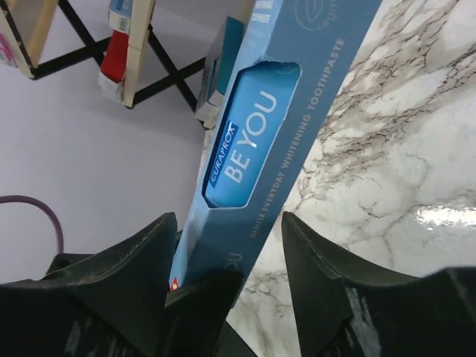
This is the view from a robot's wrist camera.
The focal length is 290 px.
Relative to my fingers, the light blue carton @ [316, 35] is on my right.
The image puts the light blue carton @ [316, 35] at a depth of 9.6 centimeters.
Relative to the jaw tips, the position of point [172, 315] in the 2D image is lower.
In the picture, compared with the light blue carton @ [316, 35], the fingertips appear lower.
